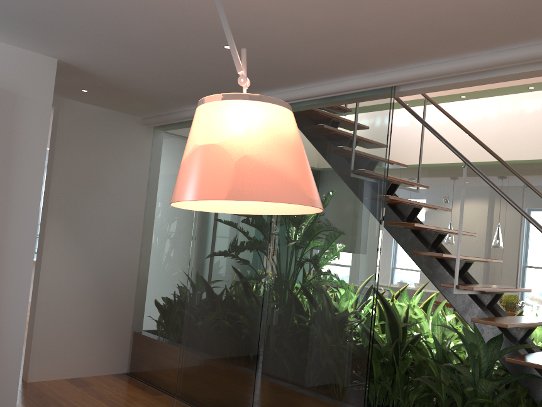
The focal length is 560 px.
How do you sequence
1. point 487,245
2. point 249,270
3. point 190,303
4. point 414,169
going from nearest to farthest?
1. point 249,270
2. point 190,303
3. point 487,245
4. point 414,169

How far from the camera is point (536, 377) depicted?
113 inches

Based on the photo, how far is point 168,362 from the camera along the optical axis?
4.62 m

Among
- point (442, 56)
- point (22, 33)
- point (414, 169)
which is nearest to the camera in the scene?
point (442, 56)

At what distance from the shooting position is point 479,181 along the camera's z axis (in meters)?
5.40

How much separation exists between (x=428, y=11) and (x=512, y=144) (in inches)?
123

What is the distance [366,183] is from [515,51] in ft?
3.51

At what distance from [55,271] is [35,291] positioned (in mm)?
219

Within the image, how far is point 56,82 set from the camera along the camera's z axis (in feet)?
13.7

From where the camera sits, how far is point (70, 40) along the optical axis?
3.19 meters

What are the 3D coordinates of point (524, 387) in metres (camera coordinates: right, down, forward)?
(1.36, 0.99, 2.98)

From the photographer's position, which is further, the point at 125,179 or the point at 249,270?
the point at 125,179

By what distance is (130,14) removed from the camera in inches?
107

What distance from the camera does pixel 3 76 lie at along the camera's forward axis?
3.36 meters

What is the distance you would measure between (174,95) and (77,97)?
94cm

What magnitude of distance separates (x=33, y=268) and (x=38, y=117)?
6.14 meters

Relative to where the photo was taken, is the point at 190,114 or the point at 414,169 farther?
the point at 414,169

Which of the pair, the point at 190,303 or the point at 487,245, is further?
the point at 487,245

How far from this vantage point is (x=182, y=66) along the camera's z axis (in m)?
3.47

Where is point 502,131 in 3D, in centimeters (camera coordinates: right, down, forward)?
(213, -67, 515)

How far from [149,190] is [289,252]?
6.52ft

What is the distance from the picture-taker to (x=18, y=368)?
11.3 feet

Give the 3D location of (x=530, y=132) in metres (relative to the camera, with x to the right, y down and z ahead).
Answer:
(2.31, -0.63, 4.95)
